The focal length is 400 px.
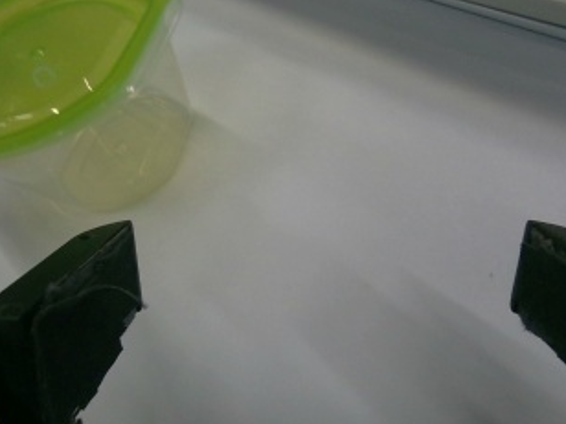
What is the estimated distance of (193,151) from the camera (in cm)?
18.8

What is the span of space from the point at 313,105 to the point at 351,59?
0.107ft

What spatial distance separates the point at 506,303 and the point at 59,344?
0.404 feet

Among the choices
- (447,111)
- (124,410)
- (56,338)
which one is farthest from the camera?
(447,111)

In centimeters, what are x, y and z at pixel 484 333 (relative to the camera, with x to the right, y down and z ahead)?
(6.3, 3.8, 12.3)

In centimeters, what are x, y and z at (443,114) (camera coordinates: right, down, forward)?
(6.7, -4.1, 16.5)

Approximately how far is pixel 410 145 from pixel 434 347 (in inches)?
3.12

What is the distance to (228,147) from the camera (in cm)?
18.4

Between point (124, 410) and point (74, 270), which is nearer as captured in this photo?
point (74, 270)

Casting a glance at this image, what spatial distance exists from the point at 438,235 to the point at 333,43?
0.381 feet

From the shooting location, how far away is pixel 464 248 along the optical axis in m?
0.136

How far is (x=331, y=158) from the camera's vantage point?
0.168 meters

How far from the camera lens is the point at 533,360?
11.6 centimetres

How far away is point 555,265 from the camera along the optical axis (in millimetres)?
76

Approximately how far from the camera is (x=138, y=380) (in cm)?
14.1

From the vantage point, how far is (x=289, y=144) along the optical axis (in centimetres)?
17.7

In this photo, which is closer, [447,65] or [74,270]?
[74,270]

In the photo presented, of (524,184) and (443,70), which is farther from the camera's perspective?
(443,70)

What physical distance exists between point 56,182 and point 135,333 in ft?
0.323

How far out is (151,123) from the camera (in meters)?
0.205

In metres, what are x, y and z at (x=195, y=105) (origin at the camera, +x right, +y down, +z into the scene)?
(-0.044, -0.054, 0.203)

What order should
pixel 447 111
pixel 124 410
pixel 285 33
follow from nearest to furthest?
pixel 124 410, pixel 447 111, pixel 285 33
